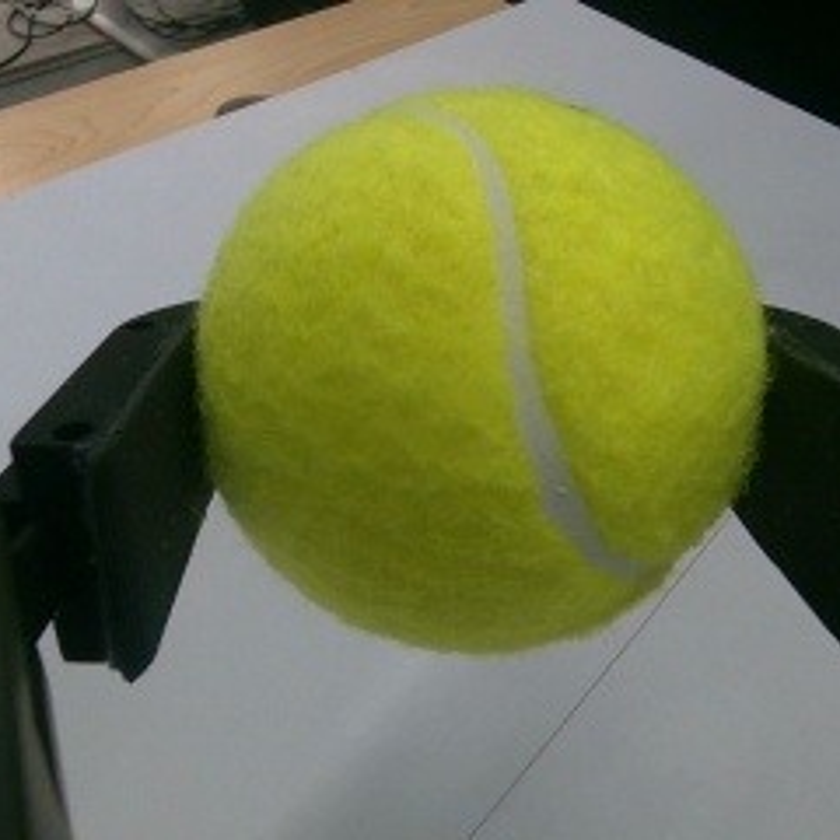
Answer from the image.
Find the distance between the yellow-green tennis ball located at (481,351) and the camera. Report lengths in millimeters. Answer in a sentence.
Relative to the camera, the yellow-green tennis ball located at (481,351) sits at a depth of 58mm.

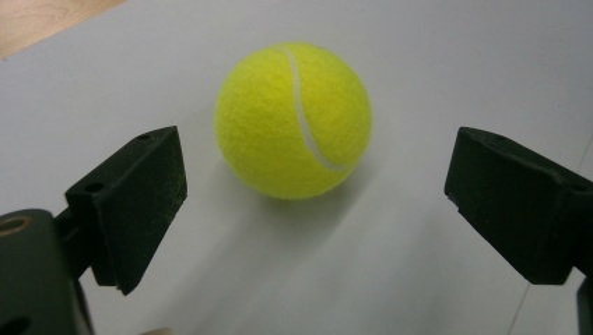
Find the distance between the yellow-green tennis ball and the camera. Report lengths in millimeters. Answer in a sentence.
Relative to the camera, the yellow-green tennis ball sits at a depth of 101mm.

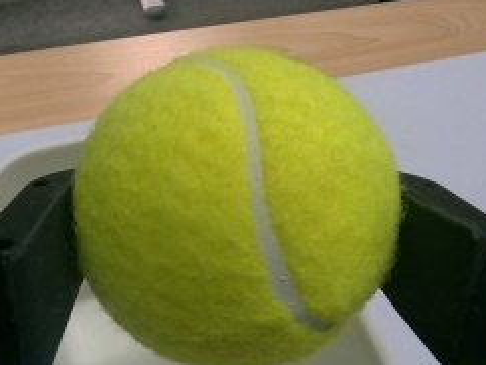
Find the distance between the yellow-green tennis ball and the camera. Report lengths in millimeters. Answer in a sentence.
Relative to the camera, the yellow-green tennis ball sits at a depth of 59mm.

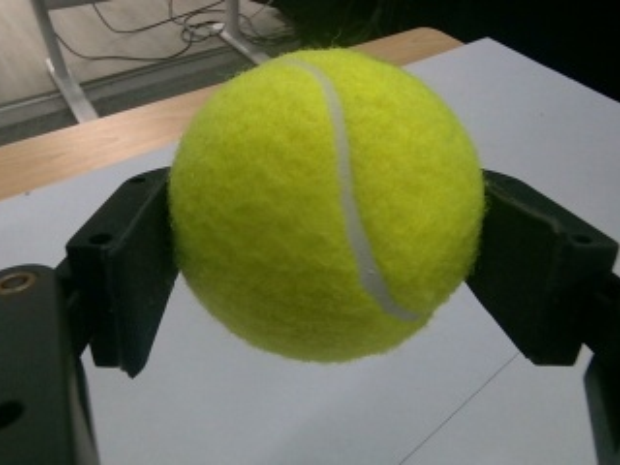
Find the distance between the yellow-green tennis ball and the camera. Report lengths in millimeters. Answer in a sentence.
Relative to the camera, the yellow-green tennis ball sits at a depth of 58mm.

